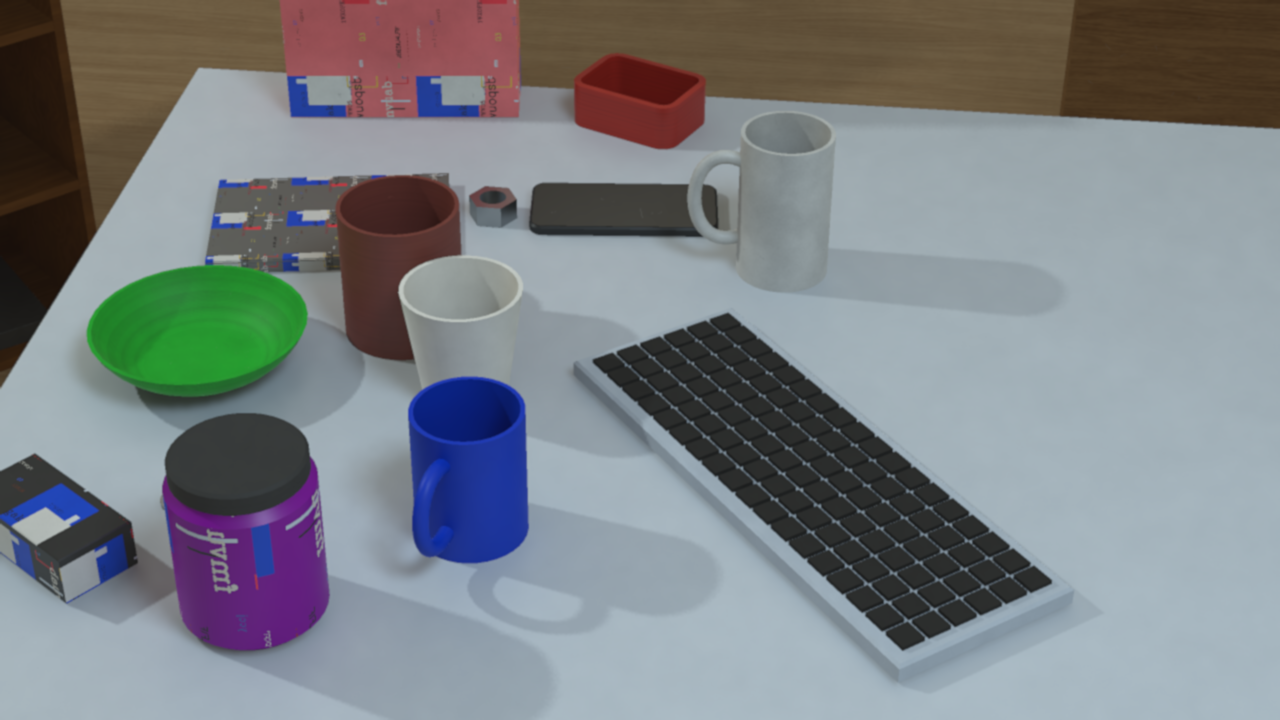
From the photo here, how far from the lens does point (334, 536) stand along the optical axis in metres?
1.313

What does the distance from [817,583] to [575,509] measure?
169 mm

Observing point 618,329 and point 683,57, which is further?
point 683,57

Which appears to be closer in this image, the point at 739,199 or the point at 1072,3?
the point at 739,199

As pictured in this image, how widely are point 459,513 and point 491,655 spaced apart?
9.3 centimetres

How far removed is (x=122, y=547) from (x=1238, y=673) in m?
0.655

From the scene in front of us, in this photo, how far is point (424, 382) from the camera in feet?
4.643

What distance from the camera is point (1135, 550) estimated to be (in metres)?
1.308

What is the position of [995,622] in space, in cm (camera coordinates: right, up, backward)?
(20.5, -15.1, -123.2)

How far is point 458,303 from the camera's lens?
1440mm

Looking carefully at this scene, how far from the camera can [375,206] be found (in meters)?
1.489

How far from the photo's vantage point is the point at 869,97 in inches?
127.44

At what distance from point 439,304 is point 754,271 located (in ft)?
0.805

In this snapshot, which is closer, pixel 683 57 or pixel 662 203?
pixel 662 203

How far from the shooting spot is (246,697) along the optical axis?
1.195m

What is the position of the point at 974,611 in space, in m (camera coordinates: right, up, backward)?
(0.194, -0.146, -1.238)

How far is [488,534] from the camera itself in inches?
50.49

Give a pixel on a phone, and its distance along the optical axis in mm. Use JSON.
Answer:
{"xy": [617, 209], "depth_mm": 1627}
